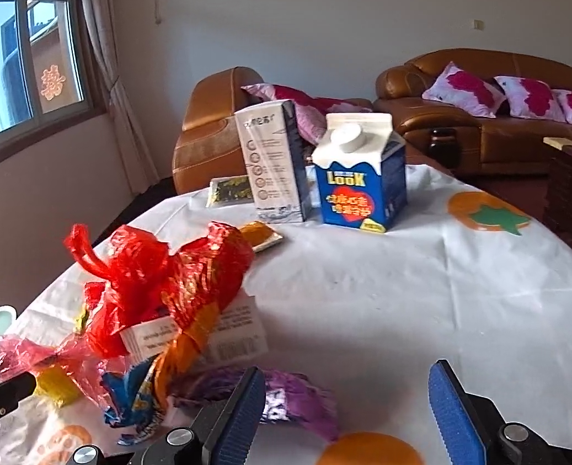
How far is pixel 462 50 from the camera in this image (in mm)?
2139

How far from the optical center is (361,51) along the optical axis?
93.93 inches

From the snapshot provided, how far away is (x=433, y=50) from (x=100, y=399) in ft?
9.788

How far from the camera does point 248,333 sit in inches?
7.40

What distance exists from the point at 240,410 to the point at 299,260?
8.69 inches

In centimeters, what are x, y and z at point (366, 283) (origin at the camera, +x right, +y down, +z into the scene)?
(6.2, 3.9, 25.5)

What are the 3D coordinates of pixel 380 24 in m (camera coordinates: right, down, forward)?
(0.657, -1.684, 2.271)

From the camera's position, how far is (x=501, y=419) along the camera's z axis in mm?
65

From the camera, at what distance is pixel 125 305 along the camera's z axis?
19.5 cm

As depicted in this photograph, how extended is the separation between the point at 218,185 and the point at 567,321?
0.432 meters

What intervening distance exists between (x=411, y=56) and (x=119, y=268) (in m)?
2.835

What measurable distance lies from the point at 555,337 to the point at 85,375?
0.305 m

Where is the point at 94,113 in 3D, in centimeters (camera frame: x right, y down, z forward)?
(-142.5, -90.8, 210.8)

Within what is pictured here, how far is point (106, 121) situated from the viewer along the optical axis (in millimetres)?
2265

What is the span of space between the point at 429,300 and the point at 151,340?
186mm

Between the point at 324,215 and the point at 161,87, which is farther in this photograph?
the point at 161,87

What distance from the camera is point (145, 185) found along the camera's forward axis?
2624 mm

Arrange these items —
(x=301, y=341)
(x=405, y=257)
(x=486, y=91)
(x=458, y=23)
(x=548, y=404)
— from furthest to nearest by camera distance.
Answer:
(x=458, y=23)
(x=486, y=91)
(x=405, y=257)
(x=301, y=341)
(x=548, y=404)

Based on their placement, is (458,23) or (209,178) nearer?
(209,178)

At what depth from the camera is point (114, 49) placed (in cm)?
213.6

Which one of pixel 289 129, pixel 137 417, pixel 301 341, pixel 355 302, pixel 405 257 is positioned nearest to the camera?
pixel 137 417

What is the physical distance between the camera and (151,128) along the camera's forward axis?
2.620 m
